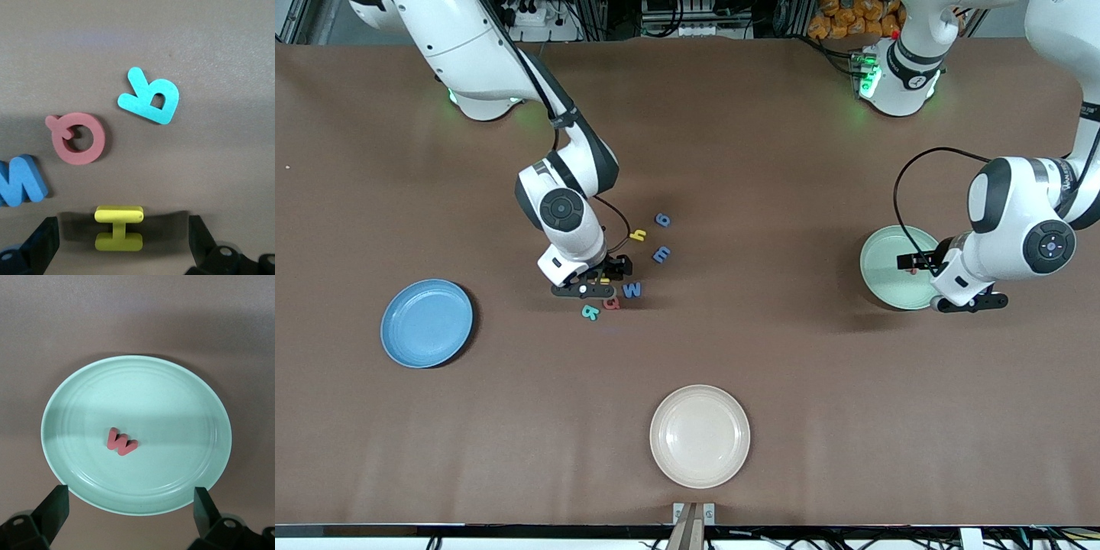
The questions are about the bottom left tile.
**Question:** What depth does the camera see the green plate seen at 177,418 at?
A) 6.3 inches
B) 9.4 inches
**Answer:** B) 9.4 inches

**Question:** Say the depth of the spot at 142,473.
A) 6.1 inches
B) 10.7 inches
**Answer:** B) 10.7 inches

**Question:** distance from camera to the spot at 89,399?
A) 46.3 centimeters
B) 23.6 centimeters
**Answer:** B) 23.6 centimeters

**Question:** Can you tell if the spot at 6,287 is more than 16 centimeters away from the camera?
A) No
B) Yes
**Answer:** B) Yes

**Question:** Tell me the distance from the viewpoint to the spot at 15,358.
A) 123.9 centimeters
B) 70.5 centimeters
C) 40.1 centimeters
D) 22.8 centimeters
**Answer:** D) 22.8 centimeters

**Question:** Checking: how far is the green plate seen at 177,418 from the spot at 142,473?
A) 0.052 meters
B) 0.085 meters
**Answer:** B) 0.085 meters

